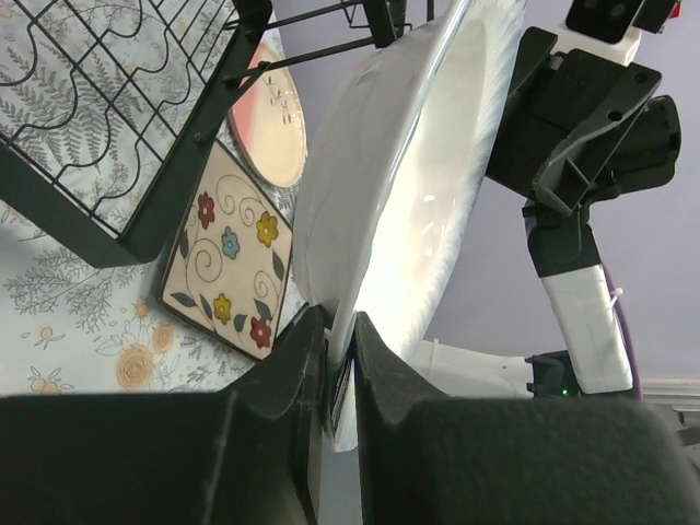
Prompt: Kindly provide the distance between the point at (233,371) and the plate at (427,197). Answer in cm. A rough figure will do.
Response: 36 cm

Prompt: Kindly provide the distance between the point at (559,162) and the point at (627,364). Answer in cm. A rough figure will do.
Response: 32 cm

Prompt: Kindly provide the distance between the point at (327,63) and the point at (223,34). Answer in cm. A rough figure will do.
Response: 24 cm

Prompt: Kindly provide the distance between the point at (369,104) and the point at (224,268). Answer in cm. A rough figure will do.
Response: 39 cm

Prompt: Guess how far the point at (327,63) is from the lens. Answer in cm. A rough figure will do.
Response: 74 cm

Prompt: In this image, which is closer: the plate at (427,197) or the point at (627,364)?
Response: the plate at (427,197)

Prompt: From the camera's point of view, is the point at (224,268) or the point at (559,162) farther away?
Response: the point at (224,268)

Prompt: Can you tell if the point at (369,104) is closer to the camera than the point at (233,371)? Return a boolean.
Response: true

